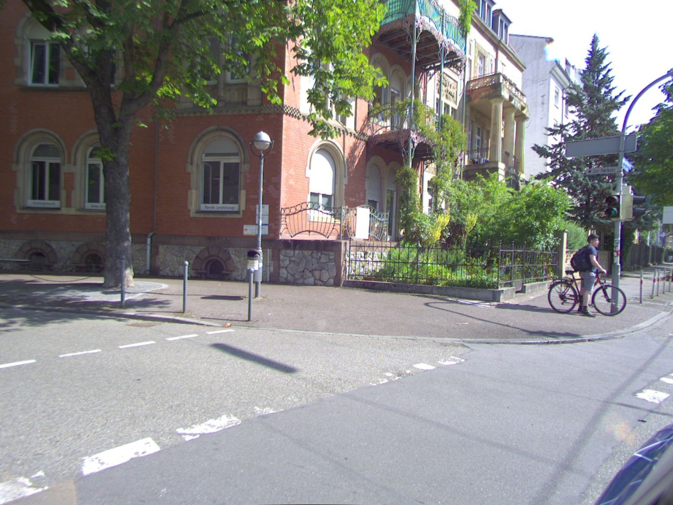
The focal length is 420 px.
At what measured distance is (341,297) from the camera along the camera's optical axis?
33.6 feet

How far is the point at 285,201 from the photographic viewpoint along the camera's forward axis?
509 inches

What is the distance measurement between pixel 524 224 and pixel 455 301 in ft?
19.1

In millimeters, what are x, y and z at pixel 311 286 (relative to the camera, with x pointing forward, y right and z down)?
(11932, -713, 946)

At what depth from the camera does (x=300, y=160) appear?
1328cm

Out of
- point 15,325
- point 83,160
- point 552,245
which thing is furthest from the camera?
point 552,245

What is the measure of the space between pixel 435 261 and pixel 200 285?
767 cm

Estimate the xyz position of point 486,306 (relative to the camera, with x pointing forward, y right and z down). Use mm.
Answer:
(10058, 3503, 1208)

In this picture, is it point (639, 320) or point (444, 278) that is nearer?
point (639, 320)

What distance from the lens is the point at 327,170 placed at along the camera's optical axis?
14.7 meters

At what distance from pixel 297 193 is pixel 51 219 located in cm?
863

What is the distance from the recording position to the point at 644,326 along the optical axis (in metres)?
9.02

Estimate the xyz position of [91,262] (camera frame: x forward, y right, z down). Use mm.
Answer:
(13393, -8139, 312)

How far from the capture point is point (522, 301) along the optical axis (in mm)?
10835

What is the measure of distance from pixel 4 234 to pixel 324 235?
11001 millimetres

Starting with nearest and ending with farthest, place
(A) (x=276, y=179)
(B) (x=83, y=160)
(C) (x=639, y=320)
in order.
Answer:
(C) (x=639, y=320), (A) (x=276, y=179), (B) (x=83, y=160)

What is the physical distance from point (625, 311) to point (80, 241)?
16129 mm

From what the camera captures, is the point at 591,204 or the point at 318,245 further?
the point at 591,204

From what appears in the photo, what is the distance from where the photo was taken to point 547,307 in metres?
10.4

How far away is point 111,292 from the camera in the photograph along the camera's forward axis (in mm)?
9619

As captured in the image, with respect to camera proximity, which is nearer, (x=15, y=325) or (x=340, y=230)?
(x=15, y=325)

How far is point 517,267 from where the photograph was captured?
1327 centimetres

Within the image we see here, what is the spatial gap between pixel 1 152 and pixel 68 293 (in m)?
8.11
